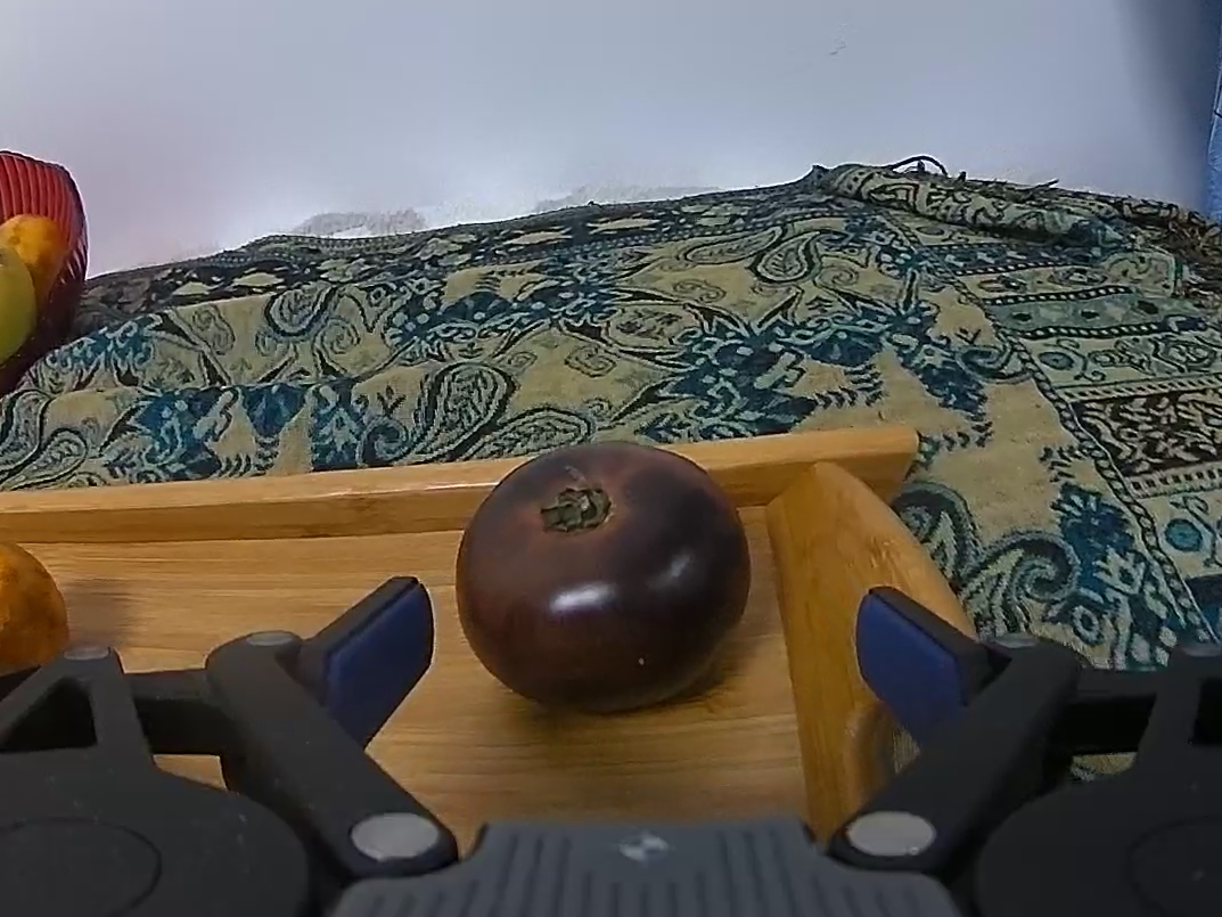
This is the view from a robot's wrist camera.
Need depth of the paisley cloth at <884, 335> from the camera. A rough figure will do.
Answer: 33 centimeters.
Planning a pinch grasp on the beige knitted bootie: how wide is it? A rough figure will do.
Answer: I can't spot any beige knitted bootie.
